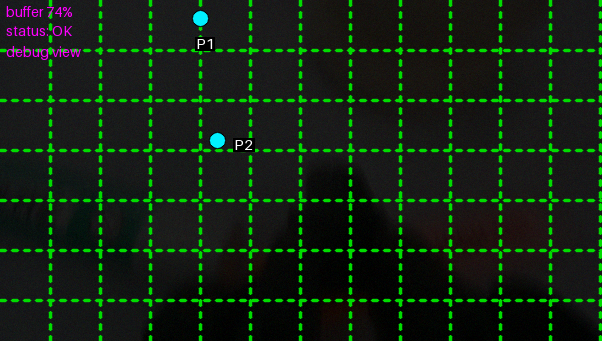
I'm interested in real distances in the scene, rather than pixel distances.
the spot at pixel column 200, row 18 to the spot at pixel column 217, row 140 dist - 9 cm
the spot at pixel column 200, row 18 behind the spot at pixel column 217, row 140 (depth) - 4 cm
